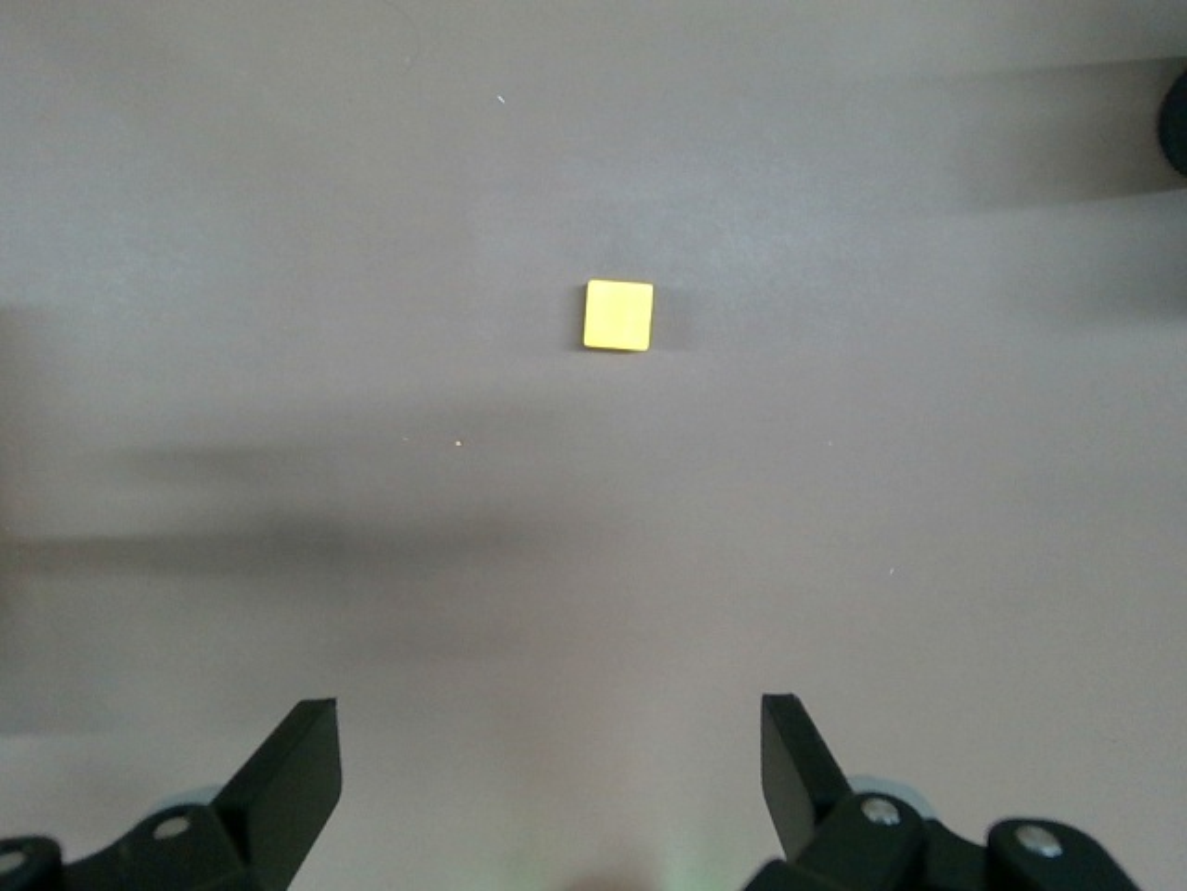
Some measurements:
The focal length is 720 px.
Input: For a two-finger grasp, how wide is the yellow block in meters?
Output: 0.048 m
